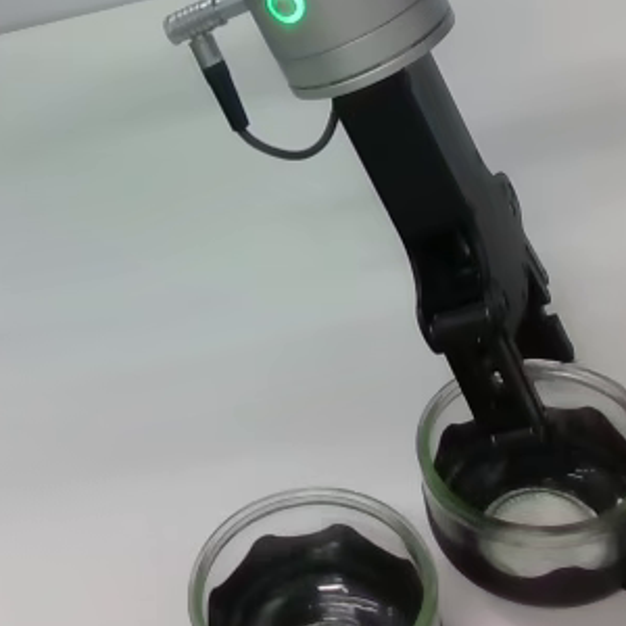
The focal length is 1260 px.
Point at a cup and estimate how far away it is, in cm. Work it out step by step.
Location: (311, 564)
Endpoints: (197, 565), (432, 565)
Span in the image = 432 - 197 = 235 px
Actual span ≈ 7.2 cm
Depth = focal length · actual span / span in the image = 1260 · 7.2 / 235 = 38.6 cm
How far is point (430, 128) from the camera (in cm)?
38.1
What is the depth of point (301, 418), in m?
0.500
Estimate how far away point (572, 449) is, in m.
0.437
